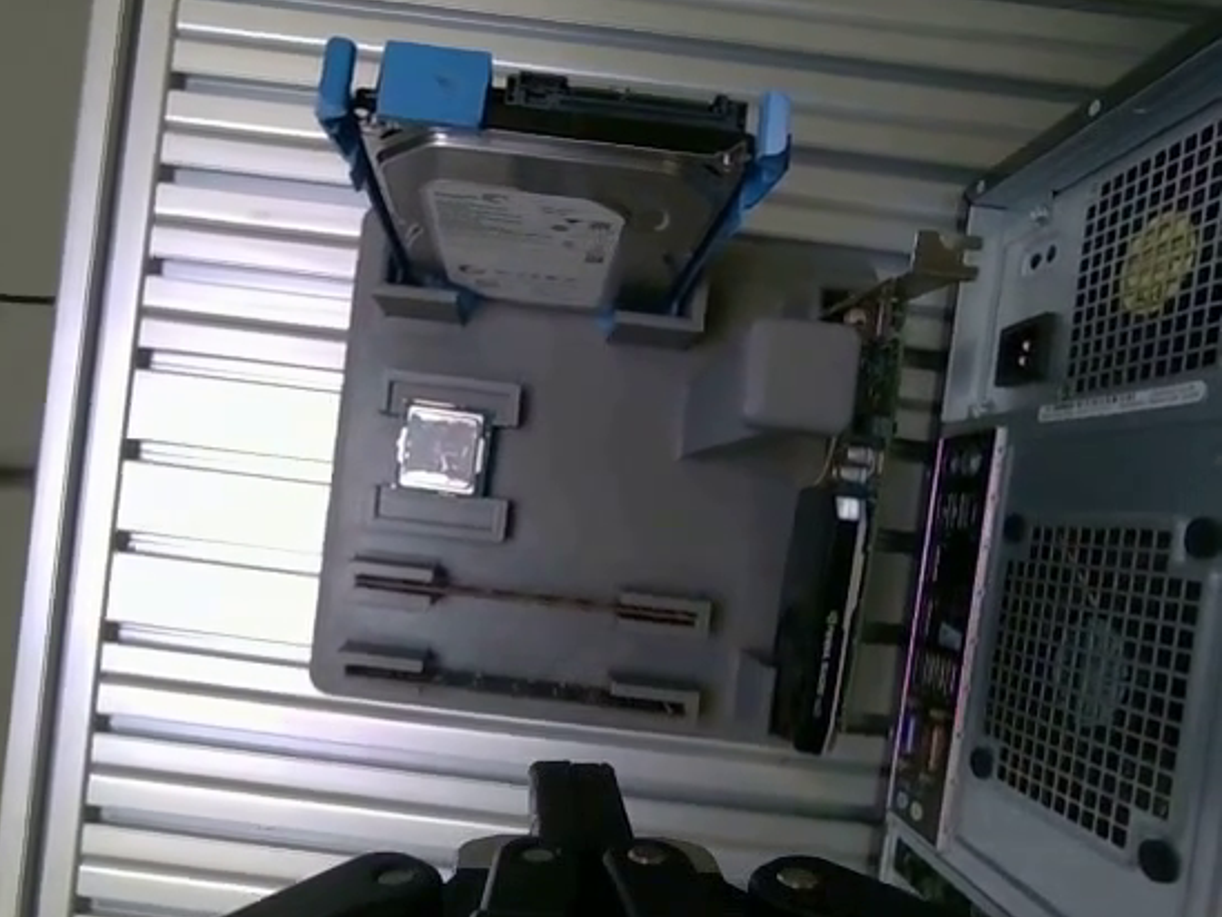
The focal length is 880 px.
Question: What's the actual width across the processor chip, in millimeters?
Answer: 36 mm

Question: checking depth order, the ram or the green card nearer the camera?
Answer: the green card

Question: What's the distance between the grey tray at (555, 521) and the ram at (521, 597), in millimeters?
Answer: 34 mm

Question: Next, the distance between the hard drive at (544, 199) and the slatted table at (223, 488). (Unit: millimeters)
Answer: 197 mm

